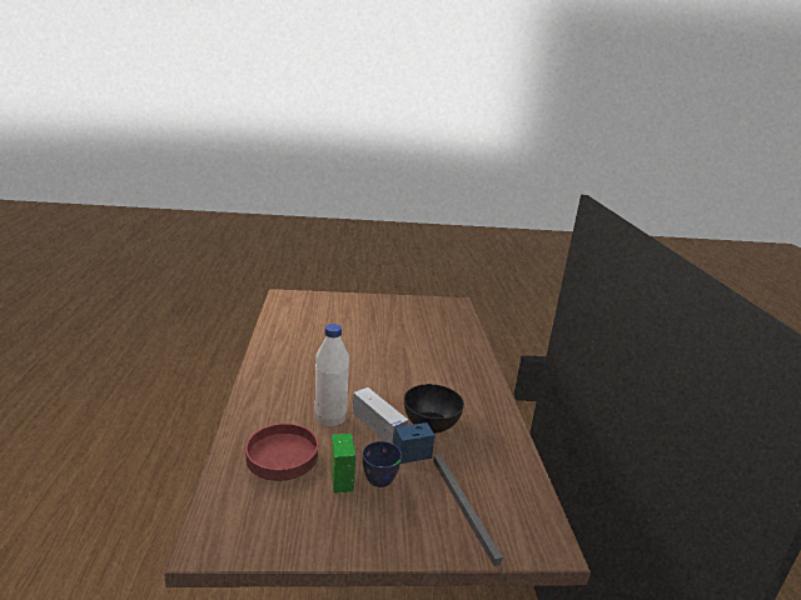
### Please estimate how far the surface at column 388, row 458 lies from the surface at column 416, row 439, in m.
approximately 0.06 meters

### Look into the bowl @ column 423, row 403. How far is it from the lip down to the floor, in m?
approximately 0.05 meters

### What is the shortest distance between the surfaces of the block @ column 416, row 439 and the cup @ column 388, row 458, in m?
approximately 0.02 meters

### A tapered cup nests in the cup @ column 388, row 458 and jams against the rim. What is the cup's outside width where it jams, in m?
approximately 0.06 meters

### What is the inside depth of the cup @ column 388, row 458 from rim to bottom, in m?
approximately 0.05 meters

